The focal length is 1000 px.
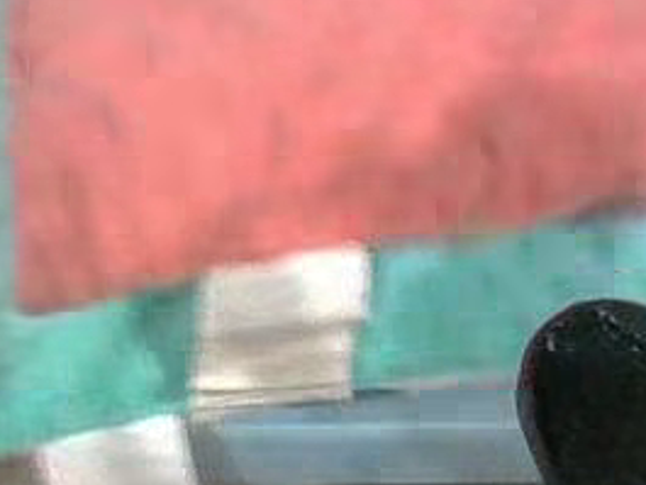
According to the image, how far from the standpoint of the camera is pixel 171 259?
0.264 m

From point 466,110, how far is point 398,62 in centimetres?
2.3

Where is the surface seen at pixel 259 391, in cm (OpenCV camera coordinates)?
(-1.9, 4.4, 29.2)

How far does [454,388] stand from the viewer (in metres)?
0.334

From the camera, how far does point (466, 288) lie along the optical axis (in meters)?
0.309

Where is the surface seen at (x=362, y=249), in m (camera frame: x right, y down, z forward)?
(0.010, 0.002, 0.276)

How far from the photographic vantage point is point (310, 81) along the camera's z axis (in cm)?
27.6

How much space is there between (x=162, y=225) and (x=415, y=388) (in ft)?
0.355

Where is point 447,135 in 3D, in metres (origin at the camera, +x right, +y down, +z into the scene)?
(0.032, -0.029, 0.279)

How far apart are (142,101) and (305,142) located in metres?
0.046

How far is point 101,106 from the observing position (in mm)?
271

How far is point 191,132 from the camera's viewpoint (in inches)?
10.56

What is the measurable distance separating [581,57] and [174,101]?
113mm

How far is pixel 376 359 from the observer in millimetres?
302

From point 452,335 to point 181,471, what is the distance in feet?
0.317

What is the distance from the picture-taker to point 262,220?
0.267m

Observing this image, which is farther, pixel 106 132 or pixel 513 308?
pixel 513 308

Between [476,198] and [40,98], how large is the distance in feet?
0.408

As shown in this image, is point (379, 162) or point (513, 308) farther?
point (513, 308)

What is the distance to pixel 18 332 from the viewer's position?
0.303 m
